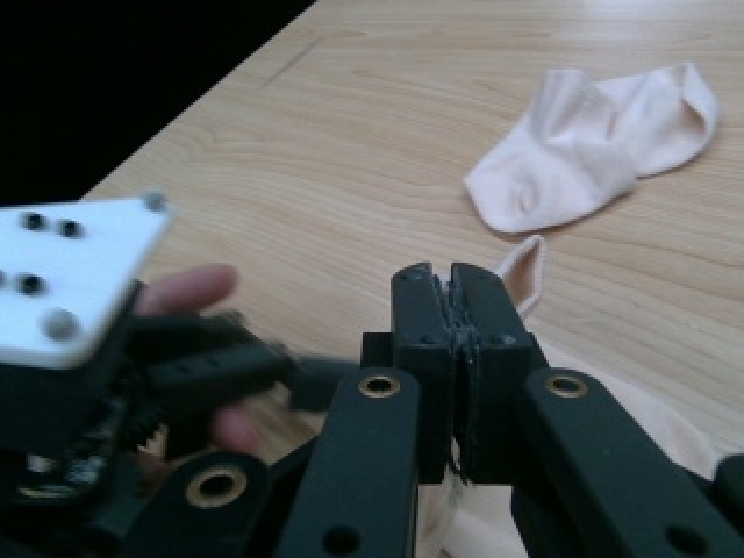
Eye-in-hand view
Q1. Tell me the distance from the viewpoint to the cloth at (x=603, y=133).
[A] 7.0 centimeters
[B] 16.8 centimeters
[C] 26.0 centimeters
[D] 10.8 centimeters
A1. C

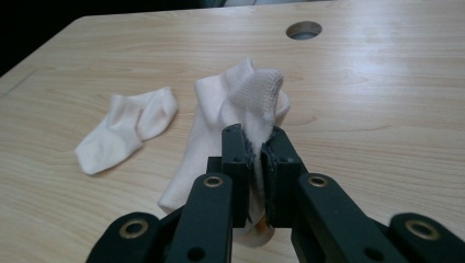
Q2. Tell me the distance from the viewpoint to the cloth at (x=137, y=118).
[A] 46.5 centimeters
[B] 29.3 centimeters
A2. B

